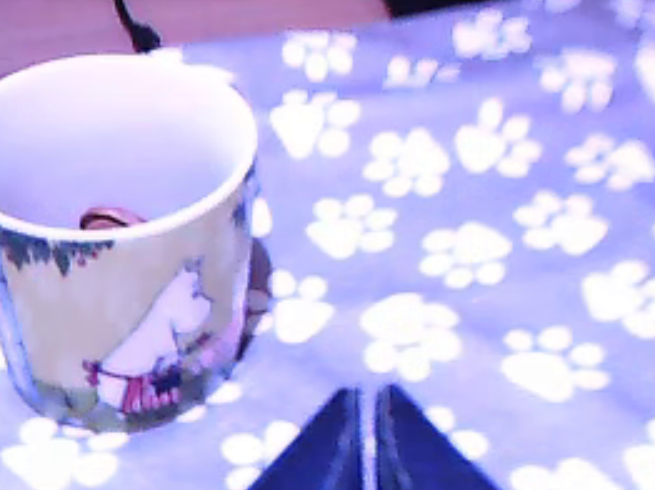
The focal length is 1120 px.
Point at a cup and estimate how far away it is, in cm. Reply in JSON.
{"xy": [121, 318], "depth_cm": 29.3}
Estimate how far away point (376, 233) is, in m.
0.395
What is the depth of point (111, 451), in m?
0.317
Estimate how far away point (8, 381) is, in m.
0.338
